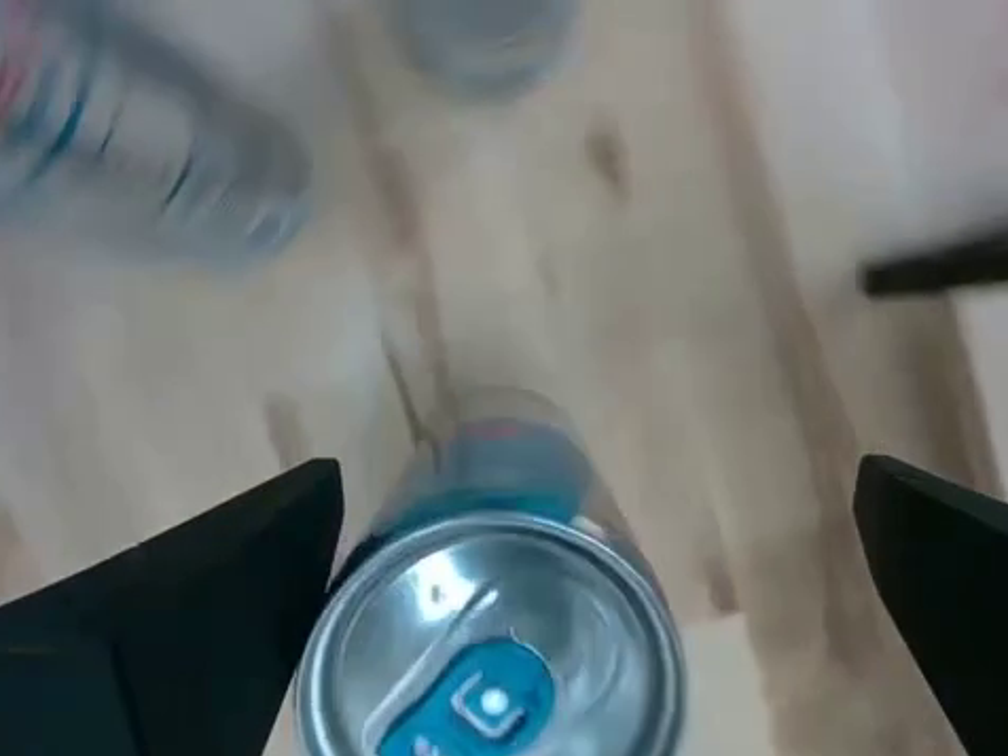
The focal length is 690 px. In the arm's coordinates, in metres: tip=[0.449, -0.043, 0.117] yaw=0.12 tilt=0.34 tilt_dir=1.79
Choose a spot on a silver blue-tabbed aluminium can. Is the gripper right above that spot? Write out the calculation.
Silver blue-tabbed aluminium can: at (496, 655)
Spot straight below the gripper: (614, 494)
Gap right in the image: about -0.016 m
Gap up in the image: about -0.017 m
Image right, in the arm's axes = (cos(yaw), sin(yaw)) = (cos(0.12), sin(0.12)) = (0.993, 0.120)
Image up, in the arm's axes = (-sin(yaw), cos(yaw)) = (-0.120, 0.993)
Move = gap right * image right + gap up * image up = -0.016 * (0.993, 0.120) + (-0.017) * (-0.120, 0.993) = (-0.014, -0.019) m
New position = tip + move = (0.449, -0.043) + (-0.014, -0.019) = (0.435, -0.062) m
Length of the move = sqrt((-0.014)^2 + (-0.019)^2) = 0.024 m
Lined up (within 0.02 m)? 0.024 >= 0.02, so no
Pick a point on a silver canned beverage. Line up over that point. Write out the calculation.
Silver canned beverage: at (54, 126)
Spot straight below the gripper: (614, 494)
Gap right in the image: about -0.085 m
Gap up in the image: about 0.057 m
Image right, in the arm's axes = (cos(yaw), sin(yaw)) = (cos(0.12), sin(0.12)) = (0.993, 0.120)
Image up, in the arm's axes = (-sin(yaw), cos(yaw)) = (-0.120, 0.993)
Move = gap right * image right + gap up * image up = -0.085 * (0.993, 0.120) + 0.057 * (-0.120, 0.993) = (-0.091, 0.046) m
New position = tip + move = (0.449, -0.043) + (-0.091, 0.046) = (0.358, 0.003) m
Length of the move = sqrt((-0.091)^2 + 0.046^2) = 0.102 m
Lined up before moving (within 0.02 m)? 0.102 >= 0.02, so no
